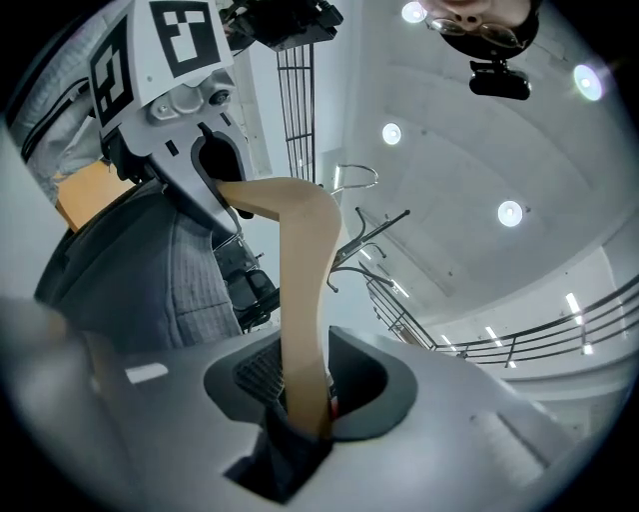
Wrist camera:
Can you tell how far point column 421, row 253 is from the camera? About 5.25m.
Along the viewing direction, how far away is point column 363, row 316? About 2.67m.
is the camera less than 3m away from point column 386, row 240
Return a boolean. False
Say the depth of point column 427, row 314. About 6.16m.
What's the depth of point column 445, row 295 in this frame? About 4.95m.
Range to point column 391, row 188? About 4.89m.
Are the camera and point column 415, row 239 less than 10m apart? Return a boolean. True
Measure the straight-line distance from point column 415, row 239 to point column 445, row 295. About 2.70m.
